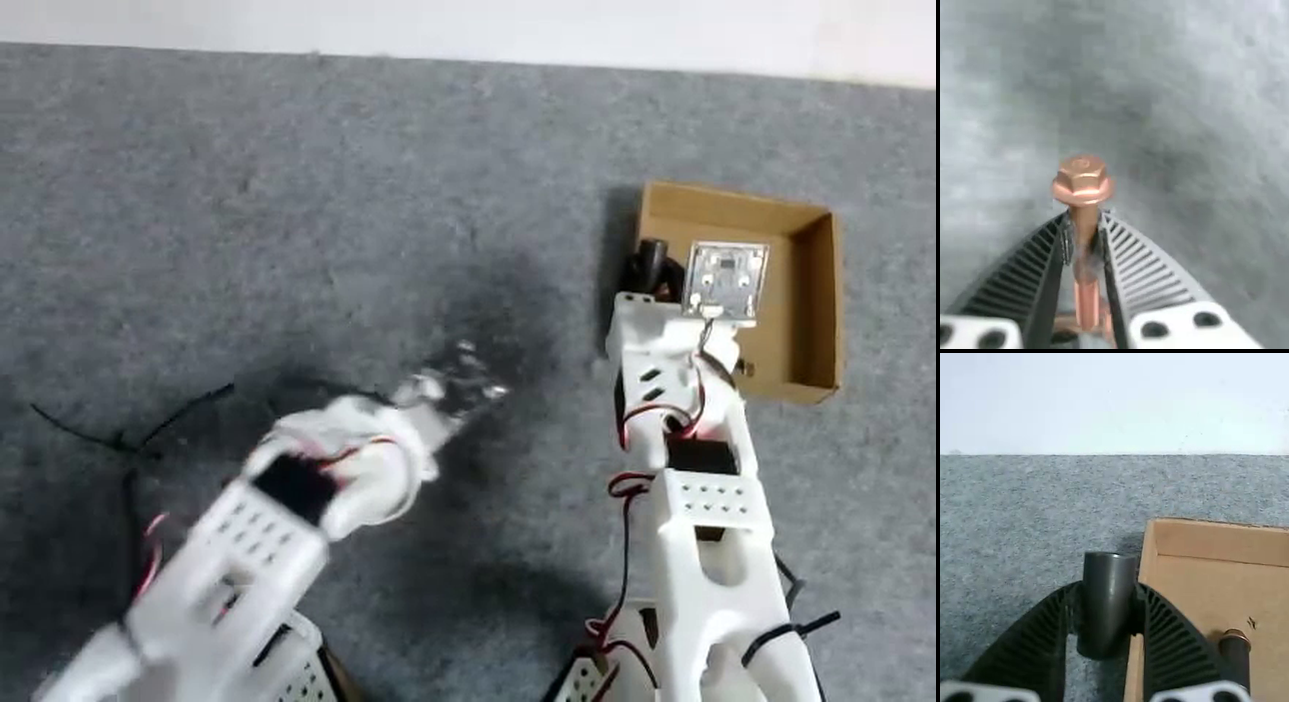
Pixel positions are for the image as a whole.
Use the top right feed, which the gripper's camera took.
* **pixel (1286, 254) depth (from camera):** 6.1 inches
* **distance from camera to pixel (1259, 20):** 6.2 inches
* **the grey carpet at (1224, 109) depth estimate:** 6.3 inches
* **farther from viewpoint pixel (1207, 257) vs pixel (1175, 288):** Pixel (1207, 257)
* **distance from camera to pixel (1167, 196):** 6.4 inches
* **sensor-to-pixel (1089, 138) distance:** 6.6 inches
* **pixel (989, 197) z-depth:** 7.0 inches
